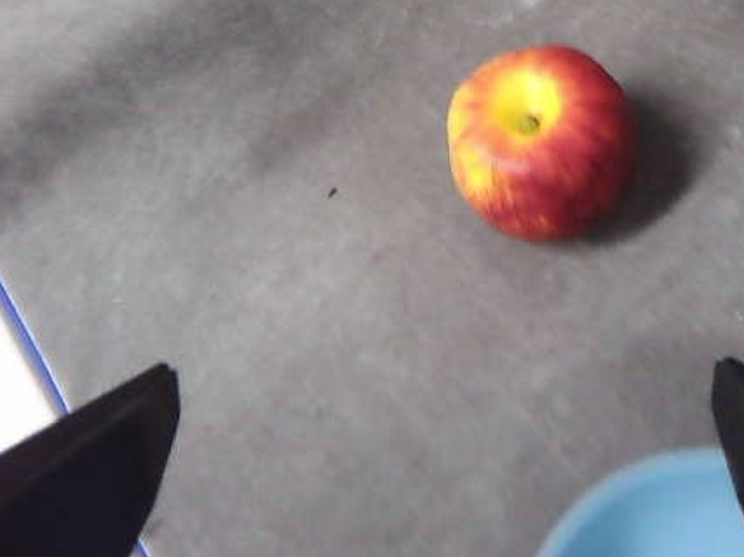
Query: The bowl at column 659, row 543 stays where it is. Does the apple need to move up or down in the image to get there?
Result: down
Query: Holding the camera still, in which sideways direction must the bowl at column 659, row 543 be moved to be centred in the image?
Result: left
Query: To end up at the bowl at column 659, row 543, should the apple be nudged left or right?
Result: right
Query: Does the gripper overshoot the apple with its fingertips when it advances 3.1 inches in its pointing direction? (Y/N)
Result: N
